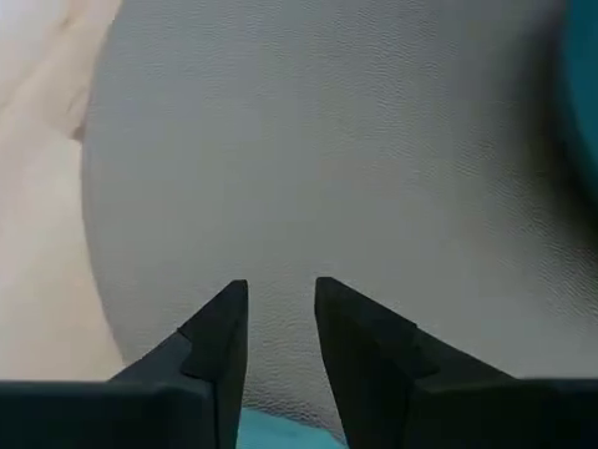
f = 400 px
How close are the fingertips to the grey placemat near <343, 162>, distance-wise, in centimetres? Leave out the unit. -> 9.3
